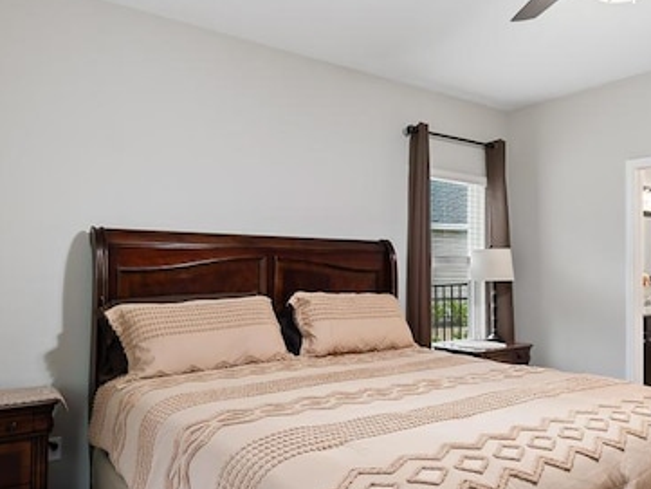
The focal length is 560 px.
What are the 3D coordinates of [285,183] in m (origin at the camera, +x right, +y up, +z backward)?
(-0.27, 0.41, -3.76)

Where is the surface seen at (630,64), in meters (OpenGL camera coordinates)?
(2.16, 1.28, -4.03)

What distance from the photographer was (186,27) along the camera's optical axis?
11.1 feet

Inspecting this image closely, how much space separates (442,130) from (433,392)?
2.95m

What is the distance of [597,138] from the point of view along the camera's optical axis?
4516mm

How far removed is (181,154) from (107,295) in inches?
37.1

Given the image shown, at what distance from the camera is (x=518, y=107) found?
509 centimetres

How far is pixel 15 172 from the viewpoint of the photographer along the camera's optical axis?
2782 millimetres

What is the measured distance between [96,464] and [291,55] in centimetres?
276

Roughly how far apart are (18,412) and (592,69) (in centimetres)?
420

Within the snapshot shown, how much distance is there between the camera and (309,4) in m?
3.13

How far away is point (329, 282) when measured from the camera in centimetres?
381

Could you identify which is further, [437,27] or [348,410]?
[437,27]

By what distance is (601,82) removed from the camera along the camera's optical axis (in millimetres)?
4414

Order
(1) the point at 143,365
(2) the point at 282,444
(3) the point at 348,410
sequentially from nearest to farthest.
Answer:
(2) the point at 282,444 → (3) the point at 348,410 → (1) the point at 143,365

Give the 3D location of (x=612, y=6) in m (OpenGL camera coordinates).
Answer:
(1.59, 1.32, -3.15)

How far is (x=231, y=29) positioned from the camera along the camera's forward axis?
346 cm

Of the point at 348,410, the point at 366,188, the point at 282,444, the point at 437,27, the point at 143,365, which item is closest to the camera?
the point at 282,444

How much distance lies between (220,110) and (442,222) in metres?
2.23

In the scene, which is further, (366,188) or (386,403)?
(366,188)

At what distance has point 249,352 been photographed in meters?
2.89

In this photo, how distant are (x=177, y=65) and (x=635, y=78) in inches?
132
